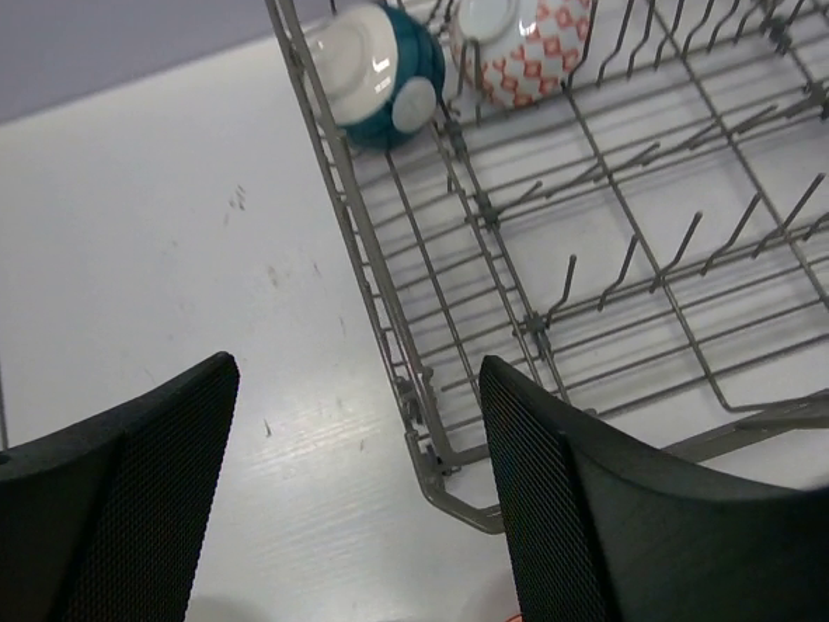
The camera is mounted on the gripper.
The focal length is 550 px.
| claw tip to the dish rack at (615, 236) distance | 15.8 in |
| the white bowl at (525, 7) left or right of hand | right |
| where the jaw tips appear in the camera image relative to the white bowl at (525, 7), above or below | below |
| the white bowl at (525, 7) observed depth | 15.9 in |
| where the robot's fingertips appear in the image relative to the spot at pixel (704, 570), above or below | above |
